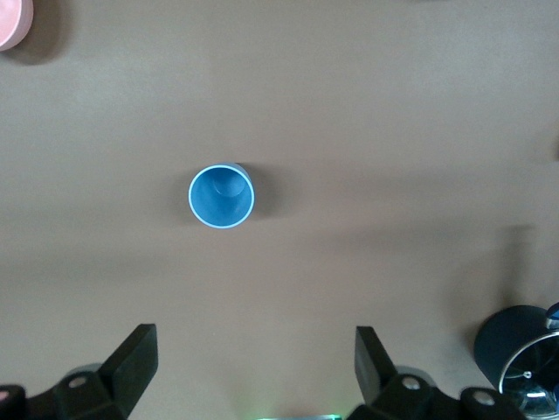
the brighter blue cup at (220,192) depth along approach from the gripper tips = 35.3 cm.
L/R offset from the fingertips to the brighter blue cup at (220,192) = 7.8 cm to the left.
wrist image vertical delta from the gripper's centerline to the brighter blue cup at (220,192) = 4.8 cm up.
